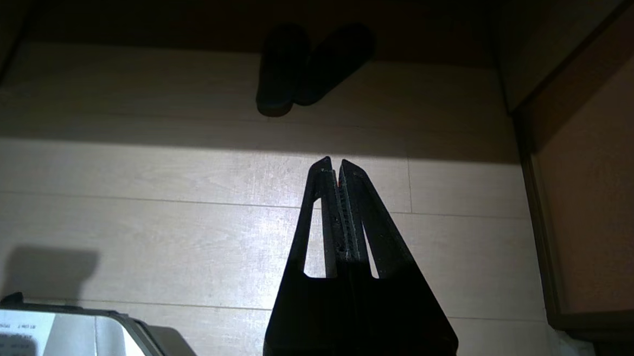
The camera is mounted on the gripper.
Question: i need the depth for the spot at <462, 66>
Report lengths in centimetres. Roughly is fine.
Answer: Somewhere near 86 cm.

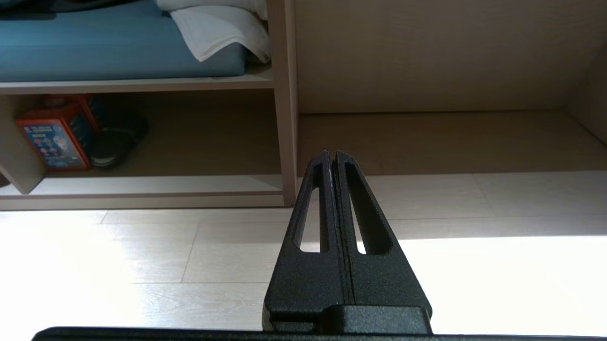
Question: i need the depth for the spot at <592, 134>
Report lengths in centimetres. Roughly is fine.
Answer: Somewhere near 119 cm.

